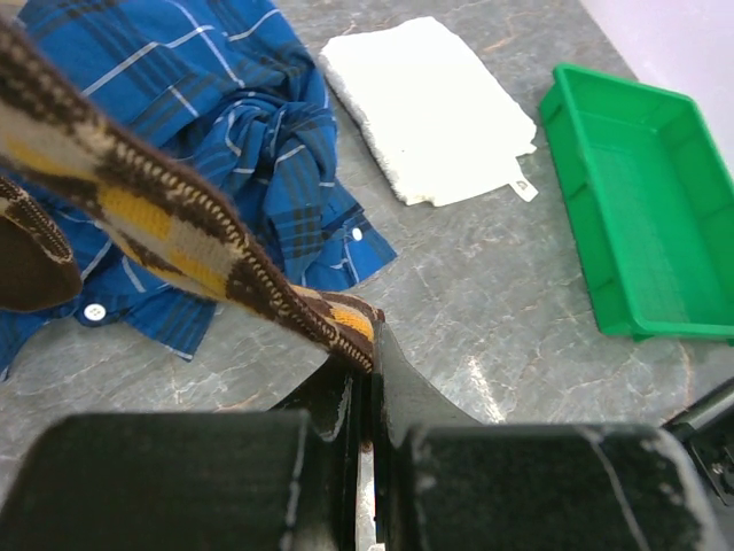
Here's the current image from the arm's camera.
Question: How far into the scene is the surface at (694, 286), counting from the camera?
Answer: 57.3 cm.

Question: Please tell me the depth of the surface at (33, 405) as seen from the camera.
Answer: 31.6 cm.

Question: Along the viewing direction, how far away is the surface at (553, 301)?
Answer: 49.5 cm.

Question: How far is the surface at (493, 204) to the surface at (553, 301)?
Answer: 13.0 cm.

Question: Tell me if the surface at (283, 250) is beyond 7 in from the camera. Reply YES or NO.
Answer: YES.

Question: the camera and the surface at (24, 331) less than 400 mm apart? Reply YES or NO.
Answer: YES.

